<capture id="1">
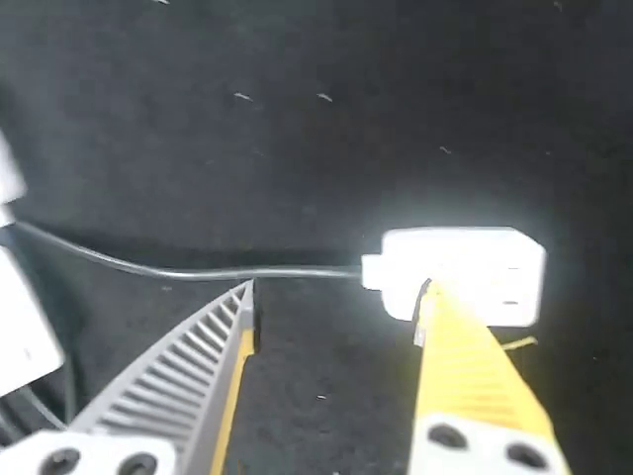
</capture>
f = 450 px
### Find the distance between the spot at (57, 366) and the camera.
about 0.16 m

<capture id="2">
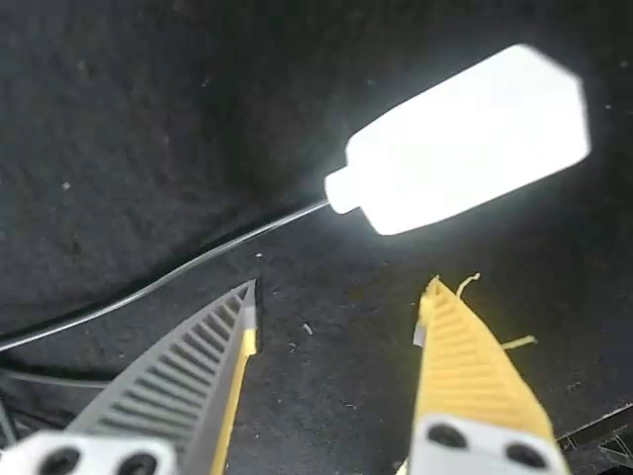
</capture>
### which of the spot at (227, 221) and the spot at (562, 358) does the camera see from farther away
the spot at (562, 358)

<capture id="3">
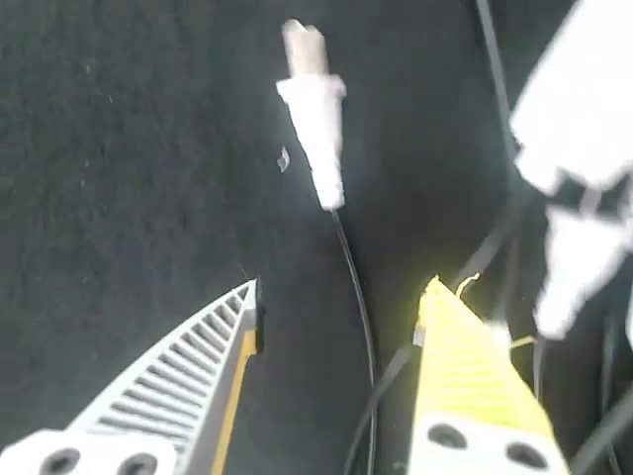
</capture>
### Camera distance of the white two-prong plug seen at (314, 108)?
about 0.15 m

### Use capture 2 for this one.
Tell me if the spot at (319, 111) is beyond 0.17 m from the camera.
nope

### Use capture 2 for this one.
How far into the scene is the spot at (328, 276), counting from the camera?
about 0.15 m

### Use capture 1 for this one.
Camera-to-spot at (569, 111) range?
about 0.16 m

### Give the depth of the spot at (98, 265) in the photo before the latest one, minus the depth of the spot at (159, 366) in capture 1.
0.05 m

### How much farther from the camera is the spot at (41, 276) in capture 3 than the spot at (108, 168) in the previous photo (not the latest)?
0.06 m

